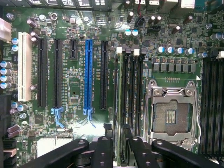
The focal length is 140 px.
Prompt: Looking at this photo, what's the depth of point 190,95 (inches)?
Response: 7.5 in

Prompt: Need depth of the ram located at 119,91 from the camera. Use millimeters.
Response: 189 mm

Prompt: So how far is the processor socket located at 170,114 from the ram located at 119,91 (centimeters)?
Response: 7.9 cm

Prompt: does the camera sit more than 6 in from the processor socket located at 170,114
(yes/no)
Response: yes

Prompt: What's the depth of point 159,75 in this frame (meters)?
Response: 0.193 m

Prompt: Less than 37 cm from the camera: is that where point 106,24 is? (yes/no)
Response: yes

